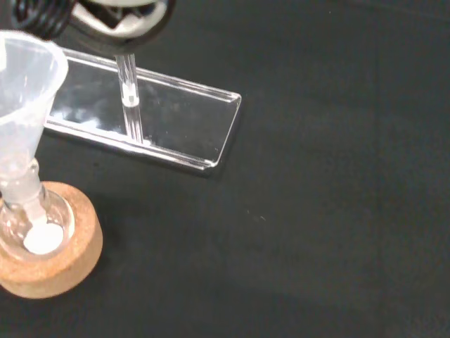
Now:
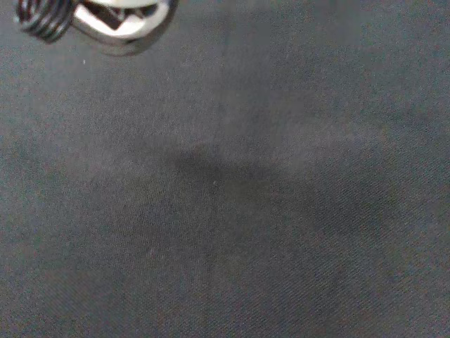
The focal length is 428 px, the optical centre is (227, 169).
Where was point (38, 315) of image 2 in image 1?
[309, 247]
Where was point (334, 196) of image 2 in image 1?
[439, 226]
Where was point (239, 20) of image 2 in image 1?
[388, 126]
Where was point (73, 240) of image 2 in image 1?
[319, 219]
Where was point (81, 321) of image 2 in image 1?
[330, 253]
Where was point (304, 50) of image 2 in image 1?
[423, 152]
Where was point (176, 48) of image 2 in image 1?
[355, 133]
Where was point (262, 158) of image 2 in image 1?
[405, 201]
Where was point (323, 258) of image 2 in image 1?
[435, 251]
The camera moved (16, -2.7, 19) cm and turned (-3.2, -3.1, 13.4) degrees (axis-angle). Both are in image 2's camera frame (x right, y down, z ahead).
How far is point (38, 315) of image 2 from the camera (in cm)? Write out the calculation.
Match in image 1: (309, 247)
Lens distortion: small
Corrected for the turn = (309, 247) rotated by (3.2, 3.1, -13.4) degrees = (346, 200)
Shift in x = 346 - 38 = 308 px
Pixels from centre = 346 - 227 = 119 px
Depth = (focal length * move right - pixels from centre * move ahead) / shift = (428 * 16 - 119 * 19) / 308 = (6848 - 2261) / 308 = 4587 / 308 = 14.9 cm
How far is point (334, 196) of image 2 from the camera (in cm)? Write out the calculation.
Match in image 1: (439, 226)
Lens distortion: small
Corrected for the turn = (439, 226) rotated by (3.2, 3.1, -13.4) degrees = (473, 149)
Shift in x = 473 - 334 = 139 px
Pixels from centre = 473 - 227 = 246 px
Depth = (focal length * move right - pixels from centre * move ahead) / shift = (428 * 16 - 246 * 19) / 139 = (6848 - 4674) / 139 = 2174 / 139 = 15.6 cm
